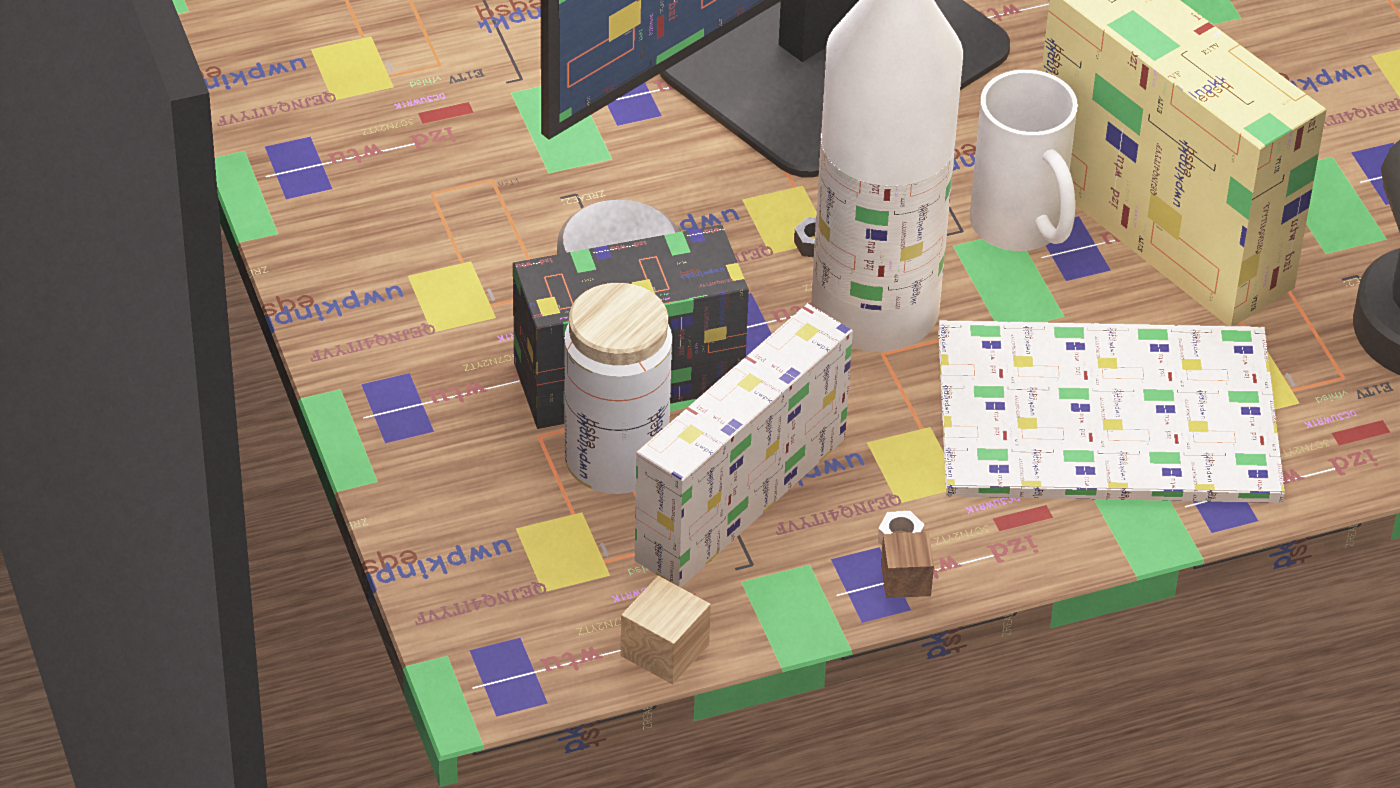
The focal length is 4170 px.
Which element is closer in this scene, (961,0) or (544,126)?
(544,126)

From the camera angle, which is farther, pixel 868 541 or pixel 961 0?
pixel 961 0

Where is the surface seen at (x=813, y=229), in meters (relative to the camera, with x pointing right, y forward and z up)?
(0.079, 2.894, 0.114)

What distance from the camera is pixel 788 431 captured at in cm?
268.9

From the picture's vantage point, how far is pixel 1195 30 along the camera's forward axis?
280.3cm

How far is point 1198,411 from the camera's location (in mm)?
2778

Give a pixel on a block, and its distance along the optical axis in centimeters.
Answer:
[907, 564], 265.4 centimeters

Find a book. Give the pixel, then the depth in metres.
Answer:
(1108, 412), 2.776 metres

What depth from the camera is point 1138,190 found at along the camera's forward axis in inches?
112.46

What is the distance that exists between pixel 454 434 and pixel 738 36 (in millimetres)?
433

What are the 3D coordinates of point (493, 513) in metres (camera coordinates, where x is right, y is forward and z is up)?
(-0.134, 2.715, -0.078)

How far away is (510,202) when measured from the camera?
291.5cm

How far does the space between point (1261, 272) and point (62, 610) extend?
3.464 ft

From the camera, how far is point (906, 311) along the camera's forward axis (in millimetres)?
2801

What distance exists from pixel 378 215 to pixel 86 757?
73.5cm

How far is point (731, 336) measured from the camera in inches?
108.44

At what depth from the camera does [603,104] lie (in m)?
2.84

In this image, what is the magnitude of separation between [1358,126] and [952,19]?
0.30 meters

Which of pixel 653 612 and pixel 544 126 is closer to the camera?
pixel 653 612
